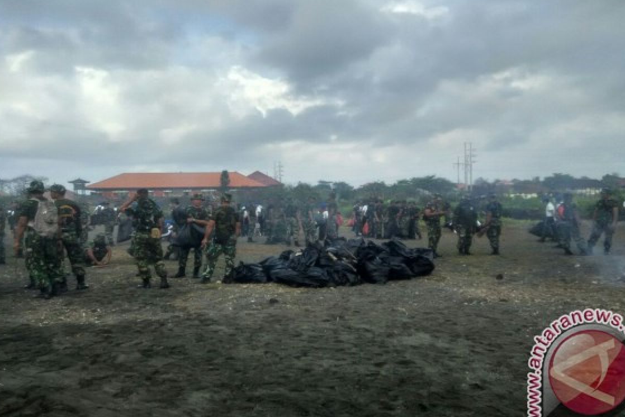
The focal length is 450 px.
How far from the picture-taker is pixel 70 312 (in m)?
6.62

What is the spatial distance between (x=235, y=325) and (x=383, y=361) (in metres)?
2.22

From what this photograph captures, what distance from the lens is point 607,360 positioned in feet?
6.90

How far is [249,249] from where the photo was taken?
16135 mm

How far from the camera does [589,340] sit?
81.7 inches

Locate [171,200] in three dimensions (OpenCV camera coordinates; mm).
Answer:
(-3755, -205, 11955)

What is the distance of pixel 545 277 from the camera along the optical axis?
30.8 ft

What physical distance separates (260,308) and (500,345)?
3.50 meters

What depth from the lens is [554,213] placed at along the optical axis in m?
16.7

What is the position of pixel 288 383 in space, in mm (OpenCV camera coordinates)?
(-205, 1514, 3853)

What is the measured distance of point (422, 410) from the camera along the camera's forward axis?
10.9 ft

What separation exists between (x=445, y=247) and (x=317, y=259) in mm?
8294

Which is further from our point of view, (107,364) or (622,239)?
(622,239)

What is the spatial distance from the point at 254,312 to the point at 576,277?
6.85m

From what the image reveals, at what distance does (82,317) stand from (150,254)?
221cm

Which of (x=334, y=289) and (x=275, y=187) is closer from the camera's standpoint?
(x=334, y=289)

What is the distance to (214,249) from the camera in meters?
9.08

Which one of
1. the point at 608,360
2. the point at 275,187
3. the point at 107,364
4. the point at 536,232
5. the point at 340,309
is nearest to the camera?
the point at 608,360

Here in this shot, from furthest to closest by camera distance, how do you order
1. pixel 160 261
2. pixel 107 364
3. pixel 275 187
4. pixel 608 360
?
1. pixel 275 187
2. pixel 160 261
3. pixel 107 364
4. pixel 608 360

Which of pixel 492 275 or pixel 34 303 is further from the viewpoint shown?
pixel 492 275

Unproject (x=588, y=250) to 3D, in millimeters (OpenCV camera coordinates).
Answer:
(8164, 1241, 13002)

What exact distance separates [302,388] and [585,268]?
29.8 feet

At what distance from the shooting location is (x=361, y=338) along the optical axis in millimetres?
5164
